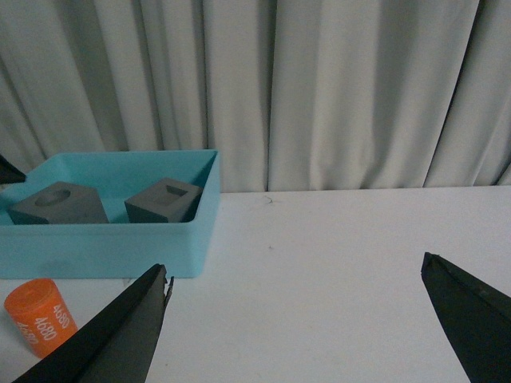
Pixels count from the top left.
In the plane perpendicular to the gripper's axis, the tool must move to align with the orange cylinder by 23 cm to the left and 19 cm down.
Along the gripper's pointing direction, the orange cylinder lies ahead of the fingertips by 14 cm.
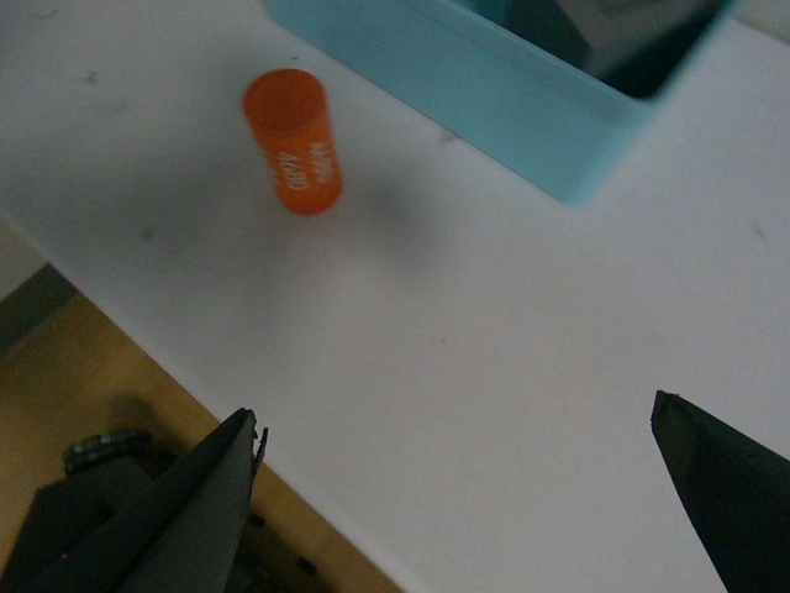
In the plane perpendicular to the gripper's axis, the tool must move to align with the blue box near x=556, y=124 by 8 cm to the right and 2 cm up.
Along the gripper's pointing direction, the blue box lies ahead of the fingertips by 21 cm.
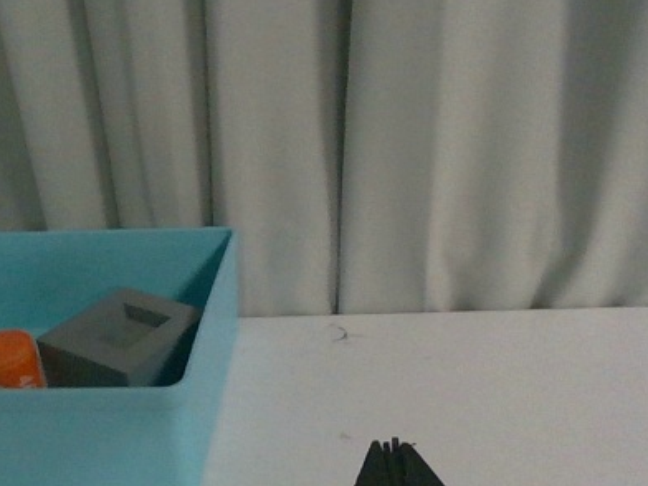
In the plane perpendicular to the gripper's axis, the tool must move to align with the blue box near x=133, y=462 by 12 cm to the left and 22 cm down.
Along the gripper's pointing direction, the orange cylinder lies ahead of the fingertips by 30 cm.
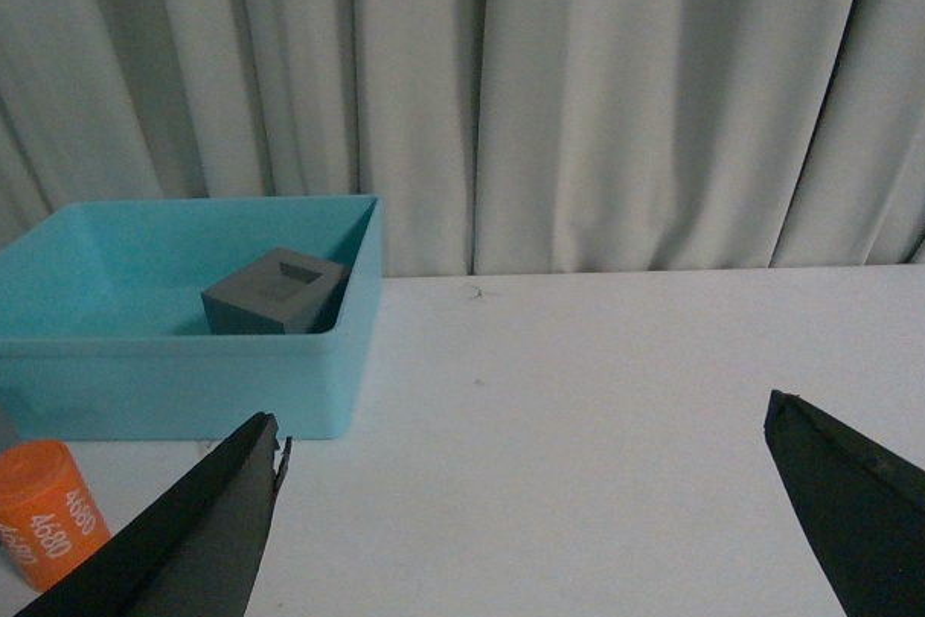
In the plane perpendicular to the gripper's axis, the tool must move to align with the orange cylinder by 23 cm to the left and 19 cm down.
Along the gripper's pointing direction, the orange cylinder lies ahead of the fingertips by 14 cm.
